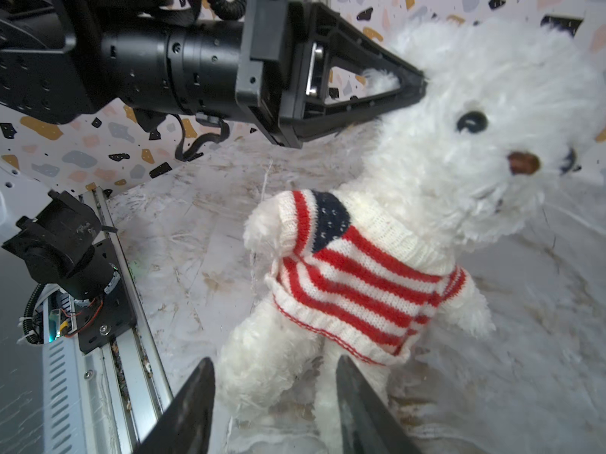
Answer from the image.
Q1. Which side of the teddy bear would you tap to send it away from the middle of the picture, right or left?
A1. left

Q2. Which side edge of the frame is the teddy bear closest to: left or right?
A2. right

